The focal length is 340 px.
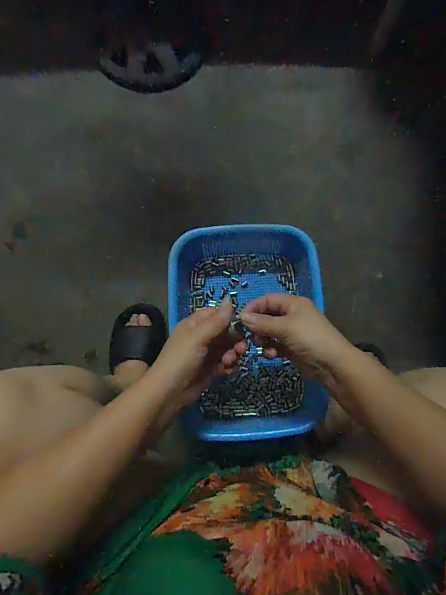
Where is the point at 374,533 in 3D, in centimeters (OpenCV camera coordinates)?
(17.0, 26.5, 34.6)

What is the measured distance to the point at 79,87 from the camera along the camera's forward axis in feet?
2.884

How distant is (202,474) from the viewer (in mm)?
464

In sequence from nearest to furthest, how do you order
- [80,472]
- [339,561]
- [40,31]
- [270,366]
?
1. [339,561]
2. [80,472]
3. [270,366]
4. [40,31]

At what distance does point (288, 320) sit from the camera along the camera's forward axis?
362 millimetres

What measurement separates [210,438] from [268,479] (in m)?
0.095

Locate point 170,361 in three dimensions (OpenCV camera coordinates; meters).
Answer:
(-0.053, 0.067, 0.354)

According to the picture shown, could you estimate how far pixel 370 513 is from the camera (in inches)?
14.43

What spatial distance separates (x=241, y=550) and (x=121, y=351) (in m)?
0.505

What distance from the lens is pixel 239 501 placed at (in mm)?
384

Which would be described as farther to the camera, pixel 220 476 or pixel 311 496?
pixel 220 476

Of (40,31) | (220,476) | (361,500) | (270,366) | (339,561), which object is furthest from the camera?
(40,31)

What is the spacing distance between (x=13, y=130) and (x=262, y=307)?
852 mm

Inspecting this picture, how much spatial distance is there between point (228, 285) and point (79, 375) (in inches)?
9.55

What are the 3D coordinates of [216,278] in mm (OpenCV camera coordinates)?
(-8, -27, 538)

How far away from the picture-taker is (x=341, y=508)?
0.375 meters

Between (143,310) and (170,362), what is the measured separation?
0.416 m

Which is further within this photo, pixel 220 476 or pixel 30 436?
pixel 220 476

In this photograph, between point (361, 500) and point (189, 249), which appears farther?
point (189, 249)

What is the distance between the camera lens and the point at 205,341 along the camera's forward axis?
1.196ft

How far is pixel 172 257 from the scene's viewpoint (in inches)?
18.82

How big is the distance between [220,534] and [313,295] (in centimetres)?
31.3

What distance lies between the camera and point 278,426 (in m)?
0.474
